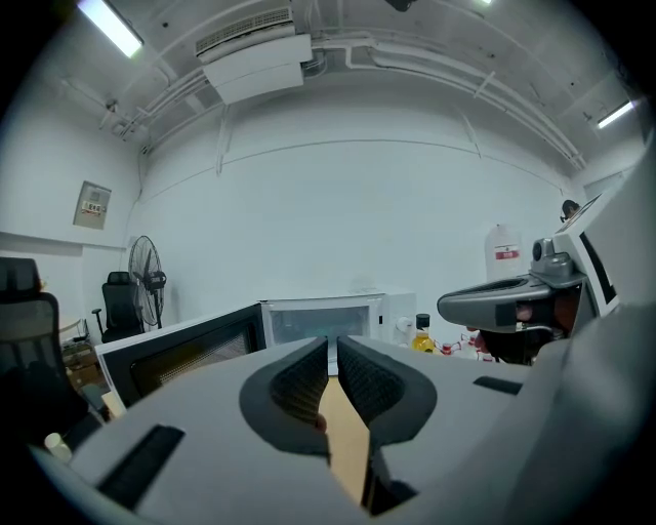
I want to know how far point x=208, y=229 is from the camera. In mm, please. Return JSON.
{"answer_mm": 1139}
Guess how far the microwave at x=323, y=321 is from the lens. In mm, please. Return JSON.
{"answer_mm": 661}
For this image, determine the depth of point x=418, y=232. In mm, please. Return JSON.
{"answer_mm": 1040}
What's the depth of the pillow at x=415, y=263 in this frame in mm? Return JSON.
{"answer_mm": null}
